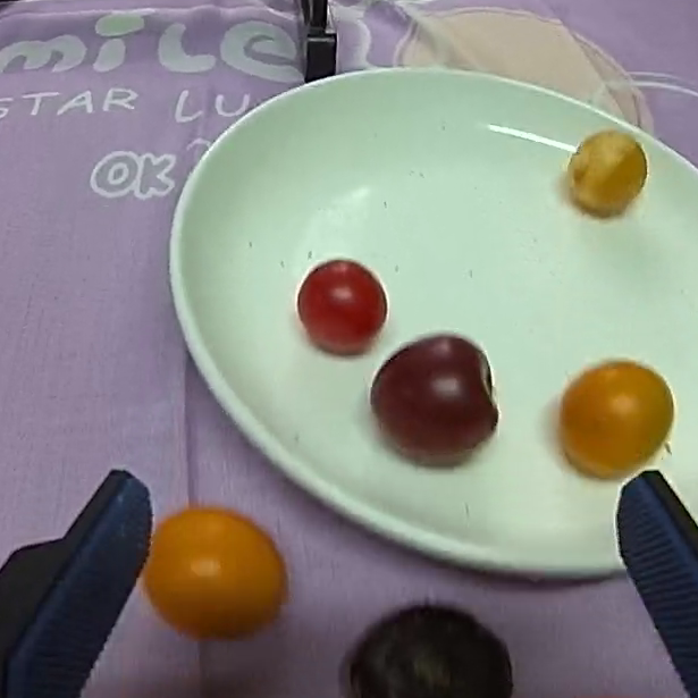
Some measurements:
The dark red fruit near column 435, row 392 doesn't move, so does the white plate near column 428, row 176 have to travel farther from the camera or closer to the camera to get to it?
closer
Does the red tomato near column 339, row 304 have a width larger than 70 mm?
nope
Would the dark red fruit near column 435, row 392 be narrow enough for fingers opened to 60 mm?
yep
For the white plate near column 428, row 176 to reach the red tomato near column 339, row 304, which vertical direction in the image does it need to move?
down
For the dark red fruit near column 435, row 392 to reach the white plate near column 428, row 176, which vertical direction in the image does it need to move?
up
